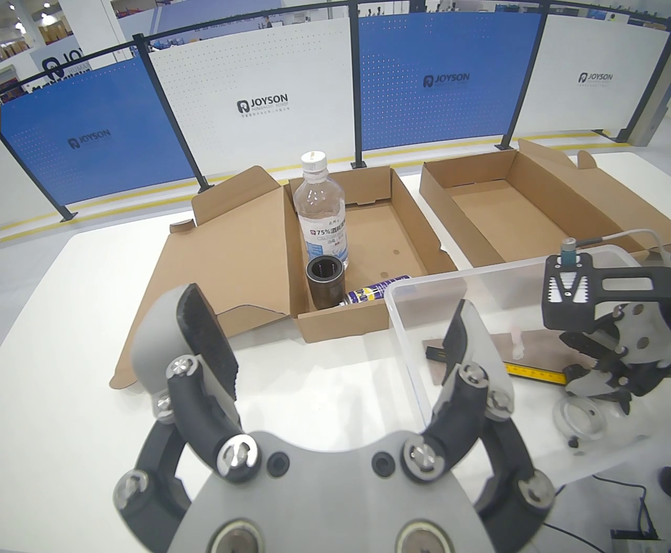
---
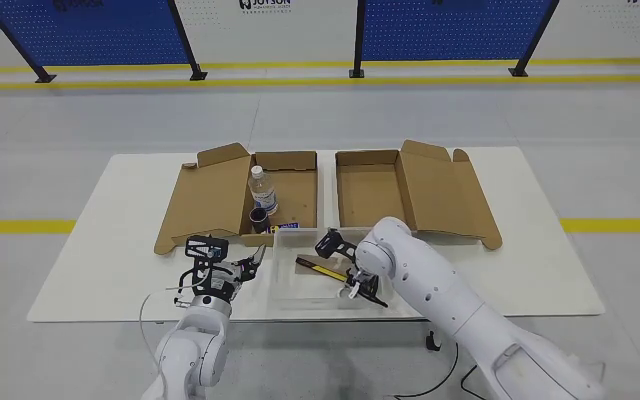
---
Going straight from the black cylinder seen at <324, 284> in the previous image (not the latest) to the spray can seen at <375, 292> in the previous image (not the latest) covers 0.069 m.
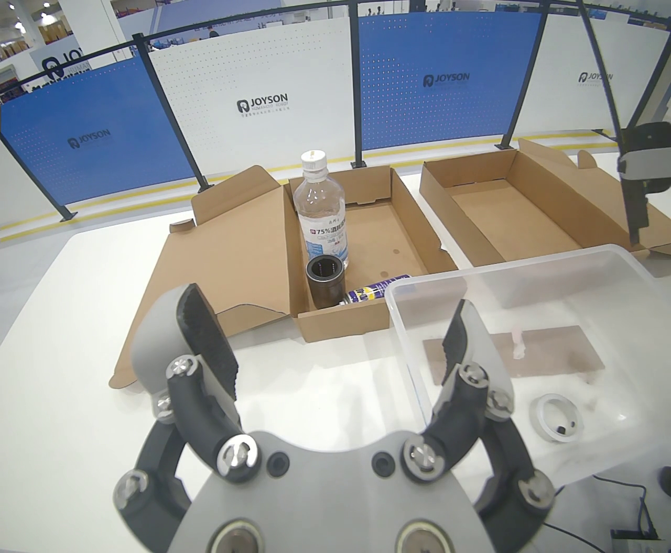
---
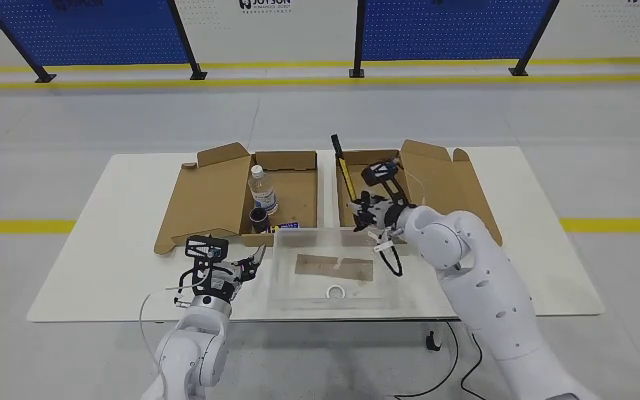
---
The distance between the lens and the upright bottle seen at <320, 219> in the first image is 0.322 m.
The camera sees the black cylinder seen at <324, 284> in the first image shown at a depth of 0.319 m.
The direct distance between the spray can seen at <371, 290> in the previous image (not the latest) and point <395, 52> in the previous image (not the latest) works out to 2.307 m.
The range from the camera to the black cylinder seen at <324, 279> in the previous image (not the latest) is 0.316 m.
